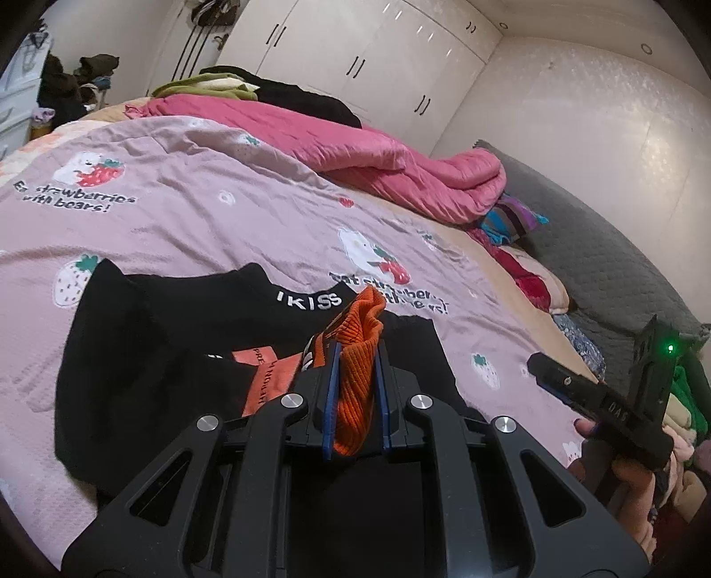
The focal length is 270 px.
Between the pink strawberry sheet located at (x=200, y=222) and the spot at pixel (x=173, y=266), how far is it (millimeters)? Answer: Approximately 93 millimeters.
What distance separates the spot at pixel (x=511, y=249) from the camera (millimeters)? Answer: Depth: 1255 millimeters.
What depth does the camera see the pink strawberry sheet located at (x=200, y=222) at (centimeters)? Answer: 33 centimeters from the camera.
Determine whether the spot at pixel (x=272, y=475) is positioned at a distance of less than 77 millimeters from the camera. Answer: yes
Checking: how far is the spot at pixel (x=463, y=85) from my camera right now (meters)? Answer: 2.21 meters, roughly.
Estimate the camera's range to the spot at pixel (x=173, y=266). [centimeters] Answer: It's 26 centimeters away.
